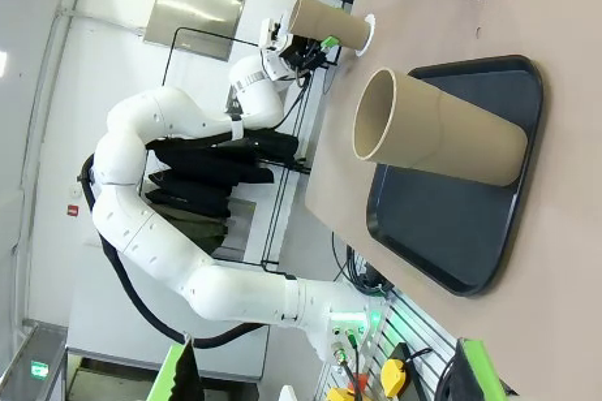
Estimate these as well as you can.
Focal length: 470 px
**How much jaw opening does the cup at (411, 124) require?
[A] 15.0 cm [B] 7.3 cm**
[B] 7.3 cm

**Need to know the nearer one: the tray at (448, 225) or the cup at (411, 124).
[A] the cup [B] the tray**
[A] the cup

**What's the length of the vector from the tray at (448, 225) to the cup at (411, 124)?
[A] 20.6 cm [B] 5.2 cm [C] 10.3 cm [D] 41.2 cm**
[A] 20.6 cm

